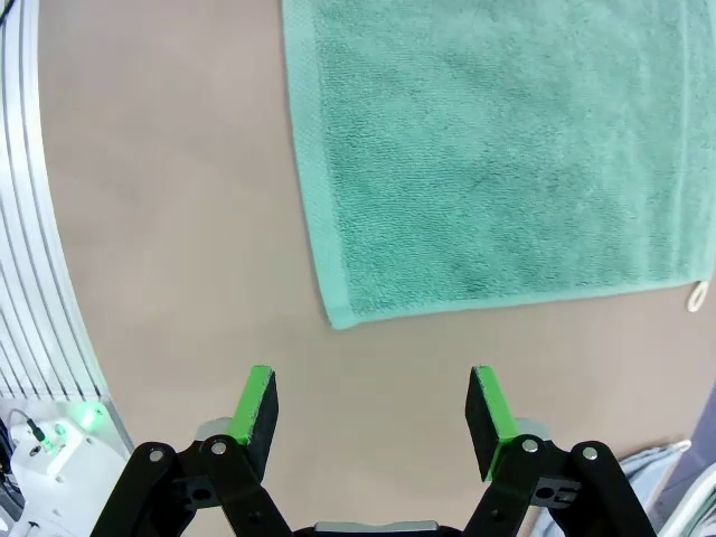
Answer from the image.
Q1. Let me check the distance from the surface at (177, 367) to the surface at (218, 97). I need it in mm.
A1. 176 millimetres

Q2. Judge whether the surface at (177, 367) lies more than 100 millimetres away from the camera. Return a boolean.
A2. true

Q3. What's the distance to the surface at (218, 97) from the camera position (mm)?
A3. 196 millimetres

Q4. Report the depth value at the surface at (252, 145). I need it in mm.
A4. 207 millimetres

Q5. depth of the surface at (234, 106)
I need it in mm.
A5. 199 millimetres

Q6. Give the 3D distance separating the surface at (309, 356) and the surface at (252, 145). I need it in mm.
A6. 134 millimetres

Q7. Depth to the surface at (309, 356), please. I need it in mm.
A7. 256 millimetres

Q8. Let me check the distance from the surface at (234, 106) to the surface at (114, 278). I need it in mm.
A8. 131 millimetres

